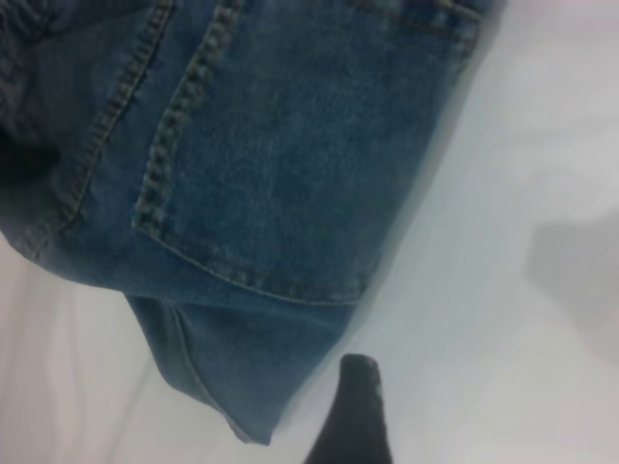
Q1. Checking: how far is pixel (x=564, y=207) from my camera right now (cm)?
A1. Looks like 21.4 centimetres.

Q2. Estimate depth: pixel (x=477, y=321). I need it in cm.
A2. Somewhere near 23.6 centimetres.

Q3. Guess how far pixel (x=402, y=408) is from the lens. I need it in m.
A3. Approximately 0.259 metres.

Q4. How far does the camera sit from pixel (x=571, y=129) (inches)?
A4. Looks like 8.2 inches.

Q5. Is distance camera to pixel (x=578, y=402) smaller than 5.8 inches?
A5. nope

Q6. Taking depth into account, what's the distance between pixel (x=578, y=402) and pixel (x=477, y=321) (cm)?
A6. roughly 4.6 centimetres

